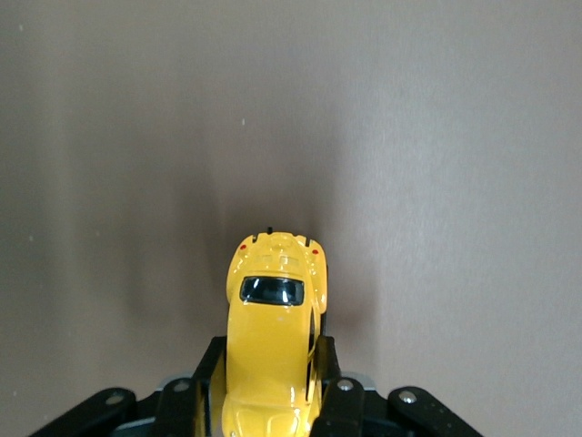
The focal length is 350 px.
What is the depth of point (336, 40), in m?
0.160
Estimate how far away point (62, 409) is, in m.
0.191
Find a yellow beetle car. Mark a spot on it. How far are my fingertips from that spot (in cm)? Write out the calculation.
Where the fingertips would meet: pixel (271, 355), depth ≈ 16.4 cm
Yellow beetle car: pixel (277, 272), depth ≈ 14.7 cm
Forward = object depth − fingertip depth = 14.7 − 16.4 = -1.7 cm
Right of the fingertips ≈ 0.4 cm
Down from the fingertips ≈ -4.1 cm
Distance = √(forward² + right² + down²) = √((-1.7)² + 0.4² + (-4.1)²) = 4.5 cm
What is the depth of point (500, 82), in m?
0.157
